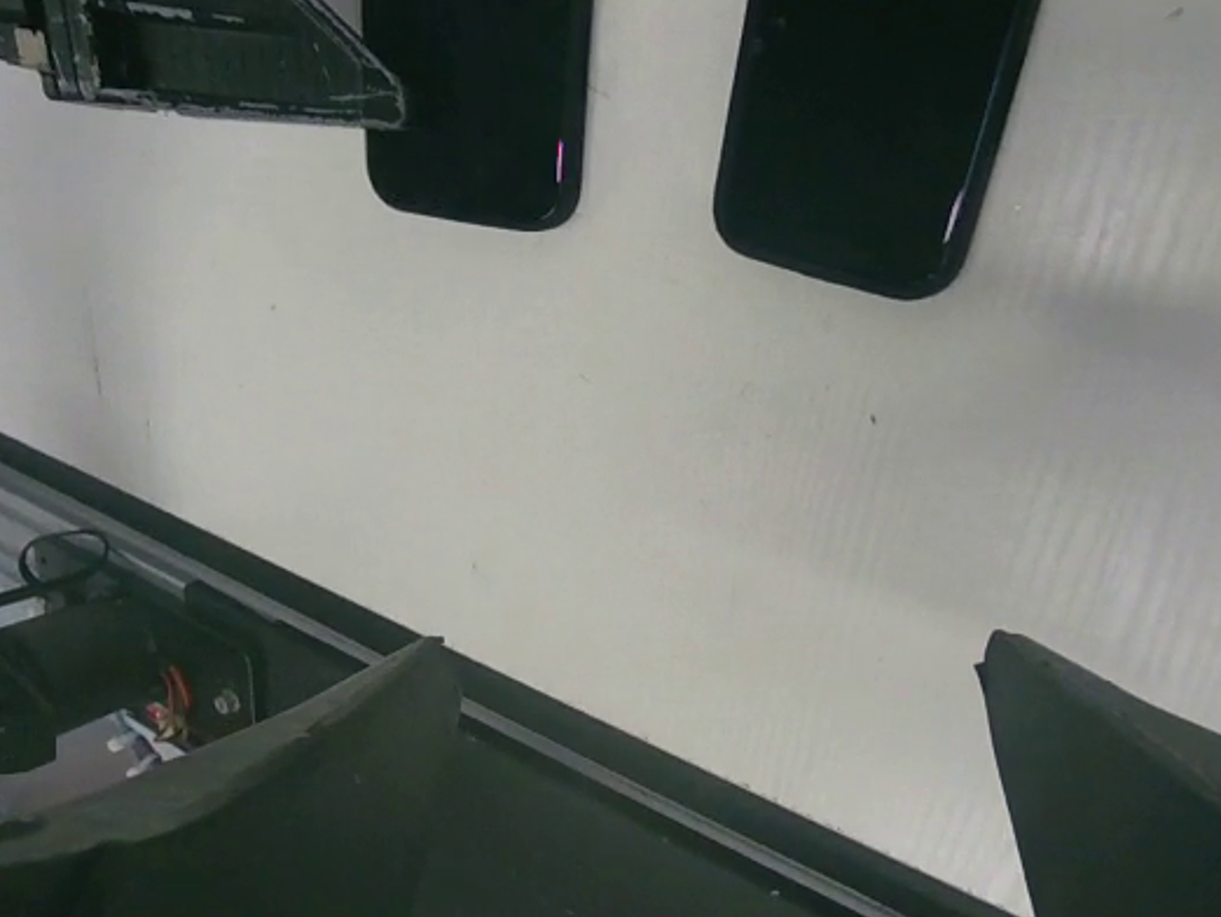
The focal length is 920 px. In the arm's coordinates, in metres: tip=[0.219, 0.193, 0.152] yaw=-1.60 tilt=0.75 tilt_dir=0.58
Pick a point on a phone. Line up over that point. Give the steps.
Phone: at (873, 73)
Going straight down, the gripper lands at: (948, 481)
Error right in the image ≈ -0.022 m
Error up in the image ≈ 0.108 m
Image right, in the arm's axes = (cos(yaw), sin(yaw)) = (cos(-1.60), sin(-1.60)) = (-0.029, -1.000)
Image up, in the arm's axes = (-sin(yaw), cos(yaw)) = (1.000, -0.029)
Move = error right * image right + error up * image up = -0.022 * (-0.029, -1.000) + 0.108 * (1.000, -0.029) = (0.109, 0.019) m
New position = tip + move = (0.219, 0.193) + (0.109, 0.019) = (0.328, 0.212) m
Length of the move = sqrt(0.109^2 + 0.019^2) = 0.111 m
Lined up before the move (within 0.02 m)? 0.111 >= 0.02, so no
